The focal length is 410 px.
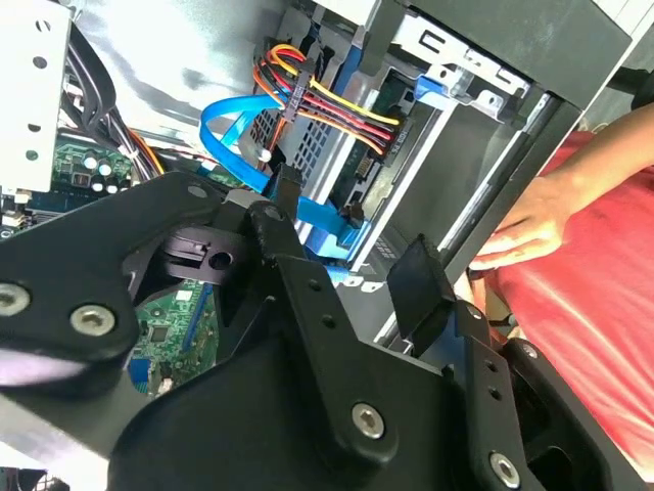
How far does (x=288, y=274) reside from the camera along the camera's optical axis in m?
0.085

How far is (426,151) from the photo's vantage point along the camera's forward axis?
20.6cm

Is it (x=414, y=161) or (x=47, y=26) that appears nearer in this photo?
(x=47, y=26)

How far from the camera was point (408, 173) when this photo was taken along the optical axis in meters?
0.210

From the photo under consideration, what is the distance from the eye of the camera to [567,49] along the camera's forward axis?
0.177m

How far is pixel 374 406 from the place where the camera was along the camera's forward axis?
65 mm

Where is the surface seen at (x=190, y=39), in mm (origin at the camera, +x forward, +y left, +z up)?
(272, 91, 138)

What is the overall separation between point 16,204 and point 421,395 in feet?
0.940

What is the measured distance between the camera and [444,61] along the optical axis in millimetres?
162

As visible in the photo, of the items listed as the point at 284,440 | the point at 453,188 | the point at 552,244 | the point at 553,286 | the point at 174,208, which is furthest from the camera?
the point at 553,286

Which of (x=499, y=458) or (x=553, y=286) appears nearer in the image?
(x=499, y=458)

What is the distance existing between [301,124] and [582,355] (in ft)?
2.084

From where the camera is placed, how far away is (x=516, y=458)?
0.070 m

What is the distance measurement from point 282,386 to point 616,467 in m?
0.074

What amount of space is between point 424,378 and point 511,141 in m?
0.165

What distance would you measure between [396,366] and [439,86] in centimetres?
14.1

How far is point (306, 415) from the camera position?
2.61 inches

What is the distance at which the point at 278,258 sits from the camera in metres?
0.090

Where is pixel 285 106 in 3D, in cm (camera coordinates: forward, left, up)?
(17.5, 1.7, 5.9)

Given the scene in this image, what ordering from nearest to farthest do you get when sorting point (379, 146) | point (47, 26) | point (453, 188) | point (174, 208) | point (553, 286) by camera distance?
point (174, 208), point (47, 26), point (379, 146), point (453, 188), point (553, 286)

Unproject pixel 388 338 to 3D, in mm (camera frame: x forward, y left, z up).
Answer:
(275, -43, -64)

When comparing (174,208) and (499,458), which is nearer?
(499,458)

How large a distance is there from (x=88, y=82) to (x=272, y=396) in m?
0.151
